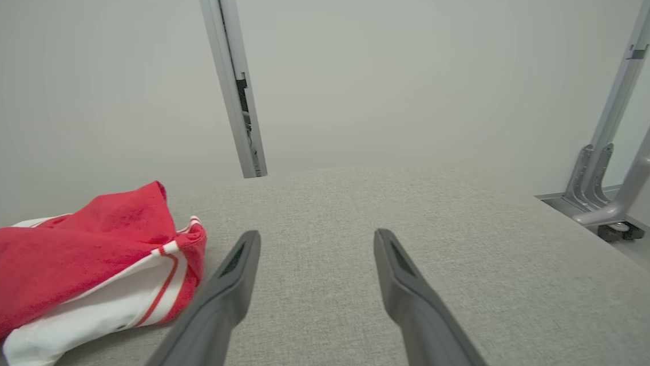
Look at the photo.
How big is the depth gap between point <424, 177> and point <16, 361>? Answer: 27.1 centimetres.
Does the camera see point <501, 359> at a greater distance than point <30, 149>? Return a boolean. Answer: False
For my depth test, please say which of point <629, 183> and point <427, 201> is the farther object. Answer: Point <629, 183>.
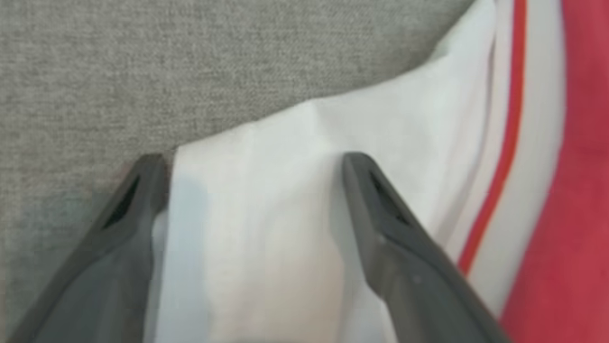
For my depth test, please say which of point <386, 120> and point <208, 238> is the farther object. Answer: Point <386, 120>.
